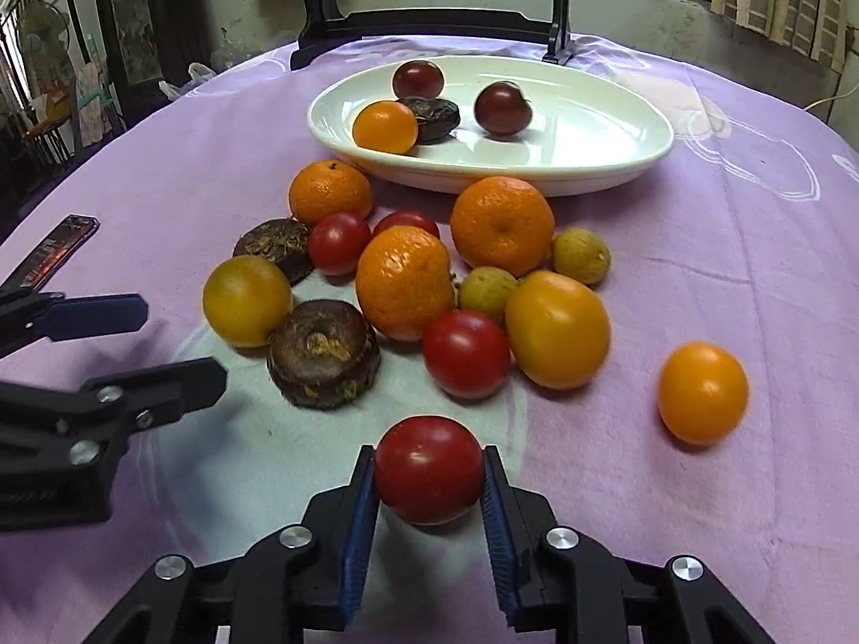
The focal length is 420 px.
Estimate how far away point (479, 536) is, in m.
0.121
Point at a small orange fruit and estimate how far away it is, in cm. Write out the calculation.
Pixel: (502, 220)
Edge pixels: (452, 213), (552, 235)
Size in the image = sqrt((552 - 452)**2 + (235 - 213)**2) = 102 px
Physical size ~ 4.3 cm
Distance from the camera = focal length * physical size / size in the image = 420 * 4.3 / 102 = 17.7 cm
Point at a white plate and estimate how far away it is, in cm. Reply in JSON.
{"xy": [593, 134], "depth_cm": 26.7}
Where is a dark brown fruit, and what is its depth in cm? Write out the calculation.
Pixel: (323, 353)
Edge pixels: (279, 389), (366, 321)
Size in the image = sqrt((366 - 279)**2 + (389 - 321)**2) = 110 px
Physical size ~ 4.0 cm
Distance from the camera = focal length * physical size / size in the image = 420 * 4.0 / 110 = 15.3 cm
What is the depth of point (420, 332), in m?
0.147
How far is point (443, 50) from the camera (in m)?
0.428
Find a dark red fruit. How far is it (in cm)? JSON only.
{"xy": [502, 109], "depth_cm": 24.2}
